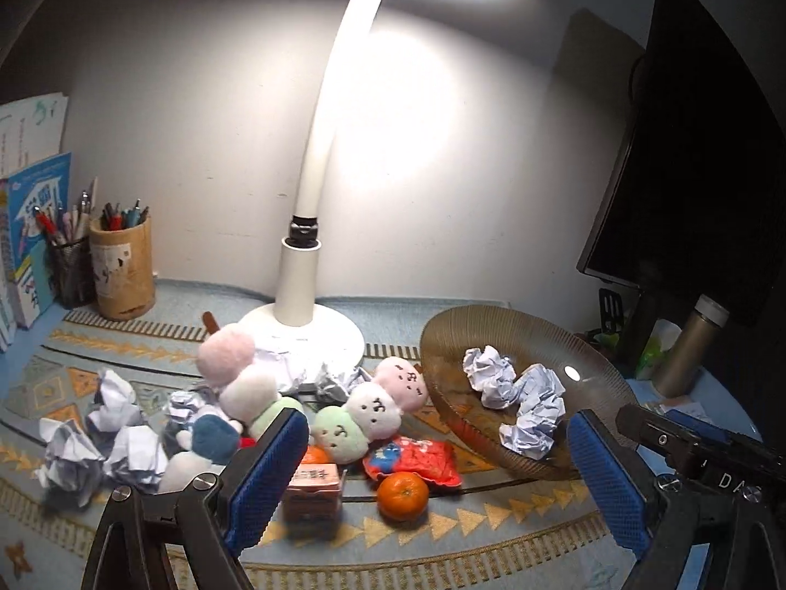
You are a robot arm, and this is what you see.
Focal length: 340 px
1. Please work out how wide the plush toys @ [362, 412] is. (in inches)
Probably around 2.0 in.
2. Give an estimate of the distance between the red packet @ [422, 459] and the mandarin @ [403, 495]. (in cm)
I'd say 4.8 cm.
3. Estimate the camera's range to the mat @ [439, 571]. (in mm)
Looks like 199 mm.
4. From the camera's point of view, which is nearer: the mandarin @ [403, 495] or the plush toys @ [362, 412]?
The mandarin is nearer.
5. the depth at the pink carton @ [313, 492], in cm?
The pink carton @ [313, 492] sits about 18.4 cm away.
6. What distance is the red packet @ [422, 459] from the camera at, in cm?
The camera is 26.9 cm from the red packet @ [422, 459].
